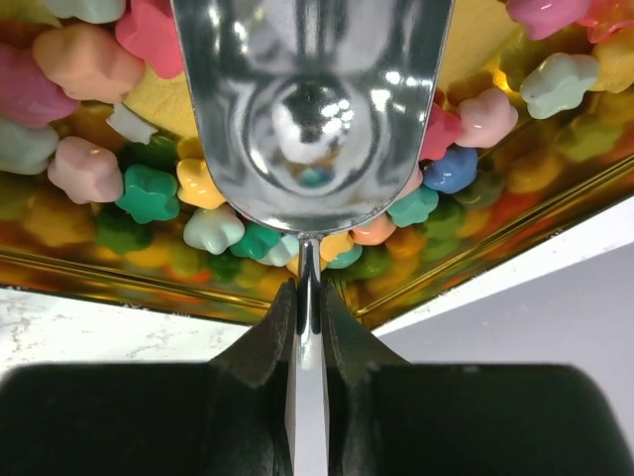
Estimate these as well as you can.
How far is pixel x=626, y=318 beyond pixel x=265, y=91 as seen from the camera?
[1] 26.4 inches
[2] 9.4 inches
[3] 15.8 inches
2
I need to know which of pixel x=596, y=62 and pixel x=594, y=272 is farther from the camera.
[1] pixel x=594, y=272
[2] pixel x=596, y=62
1
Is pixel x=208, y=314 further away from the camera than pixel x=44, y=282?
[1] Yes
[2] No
1
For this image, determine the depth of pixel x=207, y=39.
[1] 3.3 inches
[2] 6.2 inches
1
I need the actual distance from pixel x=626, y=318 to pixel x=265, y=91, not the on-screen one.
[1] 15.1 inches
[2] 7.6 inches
1
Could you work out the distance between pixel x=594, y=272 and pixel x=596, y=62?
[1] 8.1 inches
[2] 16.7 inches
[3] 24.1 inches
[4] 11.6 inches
4
